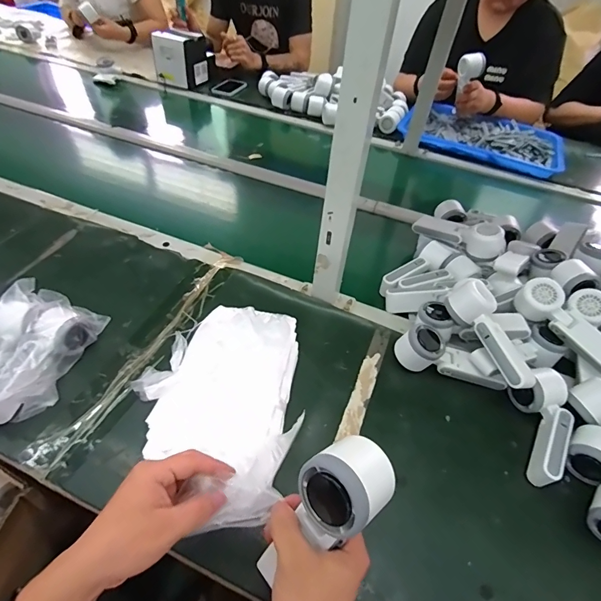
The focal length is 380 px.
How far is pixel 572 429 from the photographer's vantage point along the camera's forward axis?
0.499 m

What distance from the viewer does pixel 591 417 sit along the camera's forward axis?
1.660 feet

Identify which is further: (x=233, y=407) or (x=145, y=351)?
(x=145, y=351)

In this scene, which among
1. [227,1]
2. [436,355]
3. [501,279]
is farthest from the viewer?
[227,1]

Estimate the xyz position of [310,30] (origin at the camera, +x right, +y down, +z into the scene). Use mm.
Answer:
(39, -1064, 1510)

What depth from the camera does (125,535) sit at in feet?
0.970

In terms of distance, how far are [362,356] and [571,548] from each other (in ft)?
1.088

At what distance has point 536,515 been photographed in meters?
0.463

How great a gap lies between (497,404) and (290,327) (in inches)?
12.73

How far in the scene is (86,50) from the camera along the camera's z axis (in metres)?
1.585

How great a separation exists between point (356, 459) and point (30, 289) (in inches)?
20.73

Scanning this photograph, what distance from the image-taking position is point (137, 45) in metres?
1.561

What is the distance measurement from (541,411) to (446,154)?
0.829m

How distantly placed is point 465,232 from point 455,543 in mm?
510

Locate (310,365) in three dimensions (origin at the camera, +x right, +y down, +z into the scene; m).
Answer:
(0.015, 0.099, 0.581)

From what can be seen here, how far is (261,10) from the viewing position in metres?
1.490

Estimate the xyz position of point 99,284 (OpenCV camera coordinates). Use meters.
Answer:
(-0.335, -0.027, 0.639)

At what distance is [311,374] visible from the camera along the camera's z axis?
572mm

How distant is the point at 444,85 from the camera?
114.4cm

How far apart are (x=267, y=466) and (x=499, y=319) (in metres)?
0.425

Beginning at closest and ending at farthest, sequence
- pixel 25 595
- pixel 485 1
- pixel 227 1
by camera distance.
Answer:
pixel 25 595 < pixel 485 1 < pixel 227 1

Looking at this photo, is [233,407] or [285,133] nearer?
[233,407]

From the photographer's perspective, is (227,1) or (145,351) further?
(227,1)
